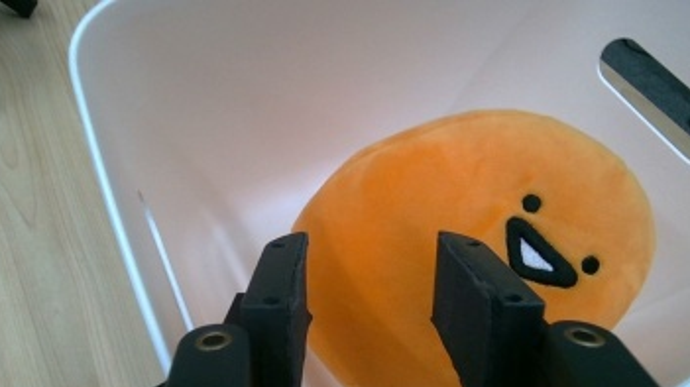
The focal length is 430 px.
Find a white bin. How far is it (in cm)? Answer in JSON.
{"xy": [236, 91], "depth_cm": 19.6}
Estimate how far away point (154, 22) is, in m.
0.149
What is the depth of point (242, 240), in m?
0.260
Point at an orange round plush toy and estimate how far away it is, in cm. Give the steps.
Position in the image: (500, 177)
Opposite edges: (321, 356), (609, 151)
Span in the image = sqrt((609 - 321)**2 + (356 - 151)**2) = 354 px
True span ~ 12.6 cm
Depth = focal length * true span / span in the image = 430 * 12.6 / 354 = 15.3 cm
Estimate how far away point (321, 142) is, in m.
0.252
